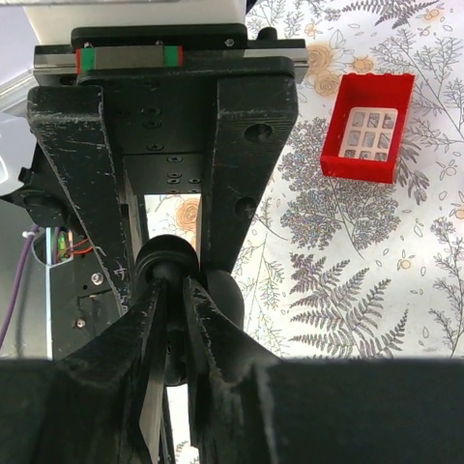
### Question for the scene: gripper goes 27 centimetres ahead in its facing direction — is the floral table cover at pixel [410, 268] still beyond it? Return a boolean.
False

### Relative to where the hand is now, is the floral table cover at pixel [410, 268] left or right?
right

